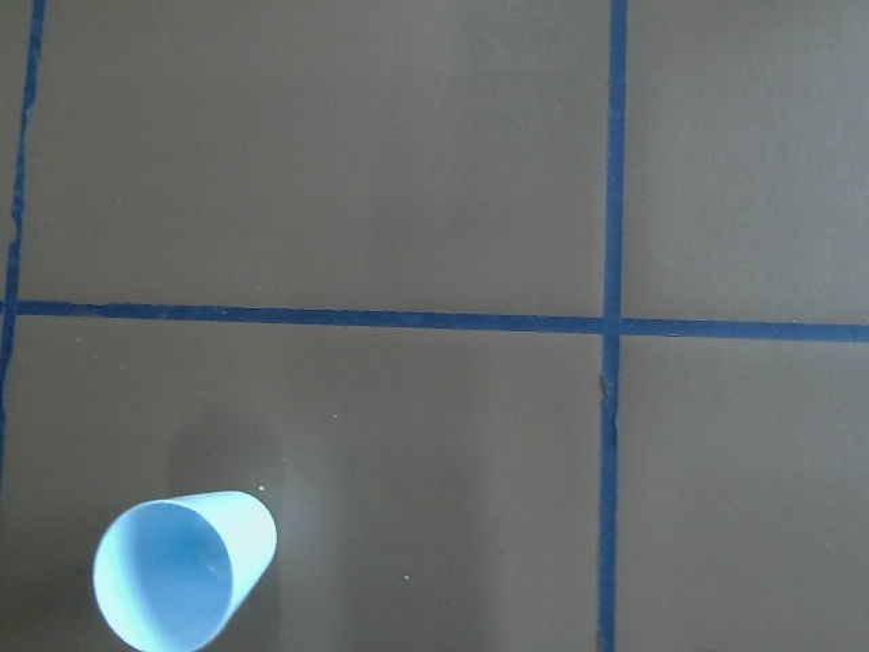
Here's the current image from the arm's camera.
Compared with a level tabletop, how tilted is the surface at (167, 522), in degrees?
86 degrees.
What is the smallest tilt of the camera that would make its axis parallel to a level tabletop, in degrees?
82 degrees.
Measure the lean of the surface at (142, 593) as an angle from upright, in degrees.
5 degrees.
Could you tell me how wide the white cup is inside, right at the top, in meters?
0.071 metres.
